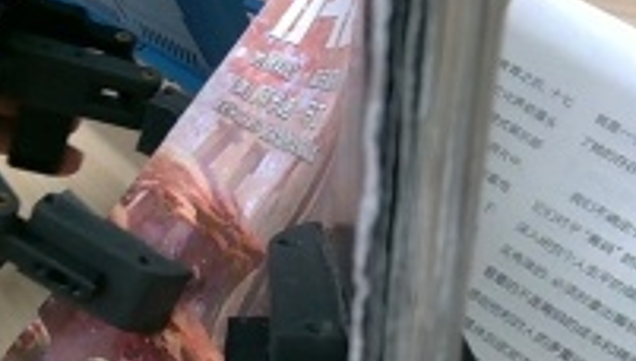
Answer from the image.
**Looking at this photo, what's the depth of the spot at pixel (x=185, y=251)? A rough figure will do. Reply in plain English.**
Looking through the camera, the spot at pixel (x=185, y=251) is about 0.18 metres away.

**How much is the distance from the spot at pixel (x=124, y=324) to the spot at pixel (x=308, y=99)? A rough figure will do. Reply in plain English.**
The actual distance between the spot at pixel (x=124, y=324) and the spot at pixel (x=308, y=99) is close to 0.07 metres.

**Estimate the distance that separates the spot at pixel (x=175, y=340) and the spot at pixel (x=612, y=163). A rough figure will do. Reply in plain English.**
In the real scene, the spot at pixel (x=175, y=340) and the spot at pixel (x=612, y=163) are separated by 0.14 metres, point to point.

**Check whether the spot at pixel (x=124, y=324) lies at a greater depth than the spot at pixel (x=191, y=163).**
no

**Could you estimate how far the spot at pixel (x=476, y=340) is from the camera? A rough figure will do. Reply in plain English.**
The z-distance from the camera to the spot at pixel (x=476, y=340) is 0.18 metres.

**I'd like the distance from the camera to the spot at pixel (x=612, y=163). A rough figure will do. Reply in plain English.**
The spot at pixel (x=612, y=163) sits 0.21 metres from the camera.

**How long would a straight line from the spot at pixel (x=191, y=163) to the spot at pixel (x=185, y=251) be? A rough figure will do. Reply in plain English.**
The vector from the spot at pixel (x=191, y=163) to the spot at pixel (x=185, y=251) has a length of 0.03 metres.

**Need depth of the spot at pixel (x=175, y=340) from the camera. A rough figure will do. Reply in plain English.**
In this image, the depth of the spot at pixel (x=175, y=340) is roughly 0.17 metres.

